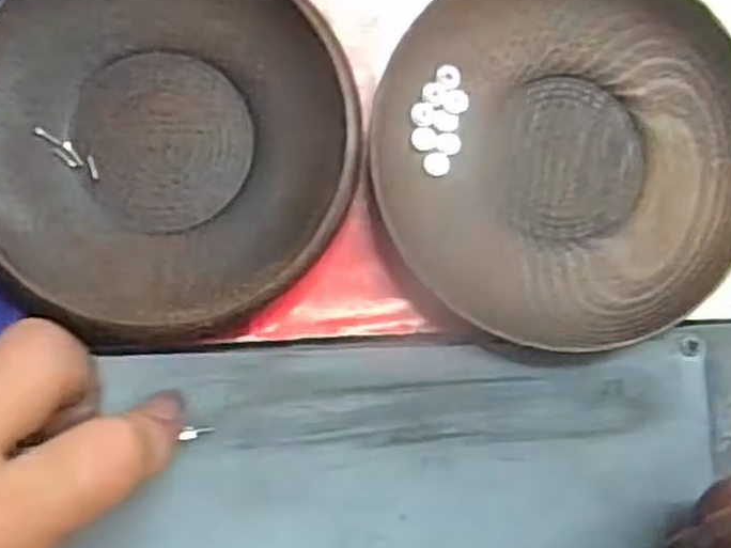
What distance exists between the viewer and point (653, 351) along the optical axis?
250mm

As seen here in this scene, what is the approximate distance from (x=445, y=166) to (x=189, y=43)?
84 millimetres

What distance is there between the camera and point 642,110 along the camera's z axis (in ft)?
0.853

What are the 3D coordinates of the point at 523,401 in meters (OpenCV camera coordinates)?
(0.047, 0.038, 0.244)

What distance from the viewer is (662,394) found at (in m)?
0.248

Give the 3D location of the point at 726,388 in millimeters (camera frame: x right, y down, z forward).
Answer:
(113, 36, 258)

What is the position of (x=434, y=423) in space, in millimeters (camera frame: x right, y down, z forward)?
(20, 44, 244)

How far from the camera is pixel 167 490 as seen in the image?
0.237 meters

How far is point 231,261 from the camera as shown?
0.244 metres

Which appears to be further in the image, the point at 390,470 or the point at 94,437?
the point at 390,470

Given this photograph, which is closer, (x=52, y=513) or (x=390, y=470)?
(x=52, y=513)

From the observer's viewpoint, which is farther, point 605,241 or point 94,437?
point 605,241

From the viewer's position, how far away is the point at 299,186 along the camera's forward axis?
24.7 centimetres

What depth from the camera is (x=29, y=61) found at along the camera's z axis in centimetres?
24.7

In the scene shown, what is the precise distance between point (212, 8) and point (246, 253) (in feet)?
0.242

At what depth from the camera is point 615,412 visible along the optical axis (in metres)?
0.246

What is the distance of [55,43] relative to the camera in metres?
0.248

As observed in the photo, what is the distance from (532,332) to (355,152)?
74mm

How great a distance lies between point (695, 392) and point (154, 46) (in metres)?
0.193

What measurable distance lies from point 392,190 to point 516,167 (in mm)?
41

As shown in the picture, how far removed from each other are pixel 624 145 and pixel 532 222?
38mm
